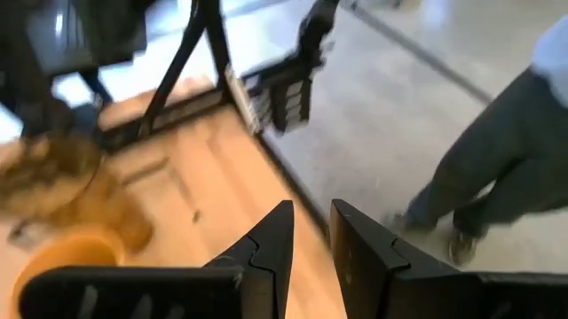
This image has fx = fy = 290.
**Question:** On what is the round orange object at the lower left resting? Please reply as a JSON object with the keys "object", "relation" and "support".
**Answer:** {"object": "round orange object", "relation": "on", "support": "light wooden tabletop"}

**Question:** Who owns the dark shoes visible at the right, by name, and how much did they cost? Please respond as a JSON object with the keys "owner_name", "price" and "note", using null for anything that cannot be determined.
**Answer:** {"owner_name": null, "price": null, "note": "Neither the name of the owner nor the price can be determined from the photo."}

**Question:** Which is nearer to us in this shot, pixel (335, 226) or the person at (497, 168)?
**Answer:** pixel (335, 226)

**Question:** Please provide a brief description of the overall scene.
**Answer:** The photo is a blurry, tilted view over a light wooden tabletop, with a black gripper in the foreground and dark equipment towards the upper left. A brown object and a round orange object are at the left. Beyond the table, a person in dark trousers is partly visible on a pale grey floor.

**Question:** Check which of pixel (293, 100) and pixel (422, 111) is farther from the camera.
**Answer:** pixel (422, 111)

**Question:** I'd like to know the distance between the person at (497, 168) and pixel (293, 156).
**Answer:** 0.948 m

